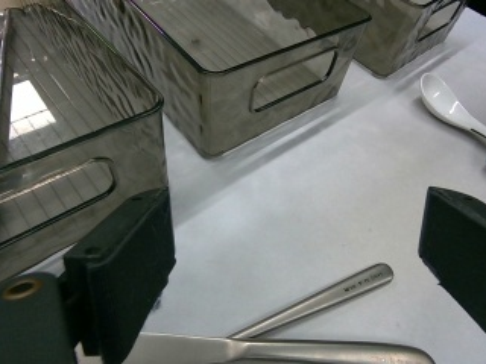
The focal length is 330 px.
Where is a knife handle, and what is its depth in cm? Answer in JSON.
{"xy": [372, 276], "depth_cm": 20.7}
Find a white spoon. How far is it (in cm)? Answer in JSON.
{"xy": [441, 100], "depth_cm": 33.2}
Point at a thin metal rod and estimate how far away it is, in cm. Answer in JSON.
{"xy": [2, 87], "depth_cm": 24.6}
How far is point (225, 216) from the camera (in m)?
0.22
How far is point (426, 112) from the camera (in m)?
0.32
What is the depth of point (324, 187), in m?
0.24
